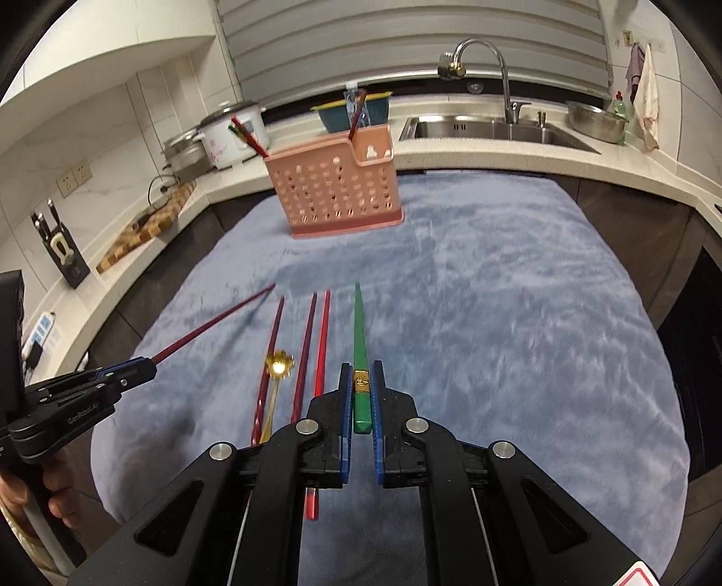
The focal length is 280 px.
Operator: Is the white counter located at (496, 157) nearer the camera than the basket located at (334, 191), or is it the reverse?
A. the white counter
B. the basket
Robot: B
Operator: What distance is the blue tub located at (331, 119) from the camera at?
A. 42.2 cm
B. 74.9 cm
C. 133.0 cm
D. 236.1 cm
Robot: B
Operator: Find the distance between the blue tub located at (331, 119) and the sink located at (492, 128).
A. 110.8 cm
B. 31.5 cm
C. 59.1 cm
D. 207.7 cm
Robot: C
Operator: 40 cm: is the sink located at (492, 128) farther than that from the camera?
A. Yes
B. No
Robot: A
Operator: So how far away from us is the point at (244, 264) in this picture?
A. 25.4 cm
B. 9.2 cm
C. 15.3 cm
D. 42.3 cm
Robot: D
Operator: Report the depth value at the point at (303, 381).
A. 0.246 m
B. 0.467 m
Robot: A
